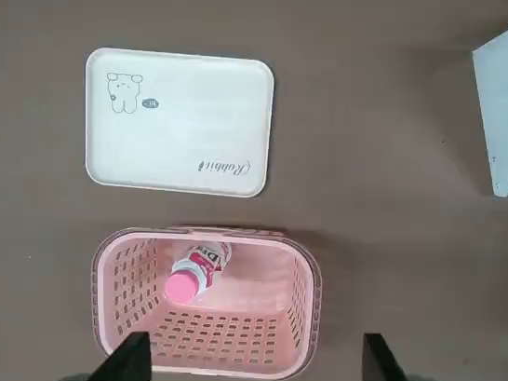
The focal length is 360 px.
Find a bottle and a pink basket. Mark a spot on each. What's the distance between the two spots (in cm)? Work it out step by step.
Bottle: at (194, 272), depth ≈ 45.1 cm
Pink basket: at (250, 327), depth ≈ 61.5 cm
Gap across the image ≈ 13.0 cm
Depth gap = 61.5 - 45.1 = 16.4 cm
Distance = √(gap across the image² + depth gap²) = √(13.0² + 16.4²) = 20.9 cm
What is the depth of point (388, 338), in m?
0.653
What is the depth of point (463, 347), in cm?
65.1
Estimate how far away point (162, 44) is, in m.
0.582
